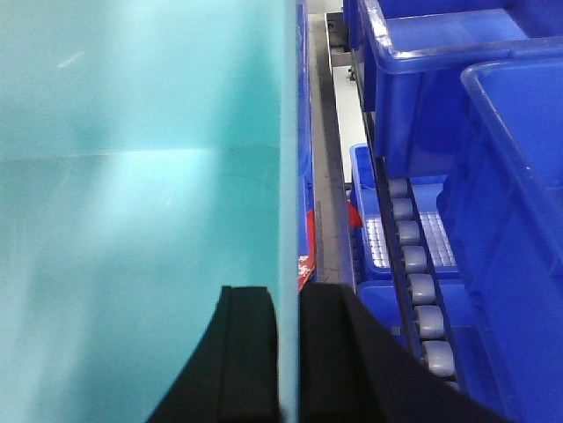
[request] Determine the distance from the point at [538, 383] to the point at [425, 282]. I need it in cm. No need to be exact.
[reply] around 15 cm
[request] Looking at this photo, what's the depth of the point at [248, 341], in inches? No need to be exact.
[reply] around 4 in
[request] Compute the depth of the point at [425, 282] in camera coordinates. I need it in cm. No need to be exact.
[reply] around 45 cm
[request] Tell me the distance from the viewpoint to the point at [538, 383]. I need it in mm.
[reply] around 303 mm
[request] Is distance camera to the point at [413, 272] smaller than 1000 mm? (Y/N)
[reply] Y
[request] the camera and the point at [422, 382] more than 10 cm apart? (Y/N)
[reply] N
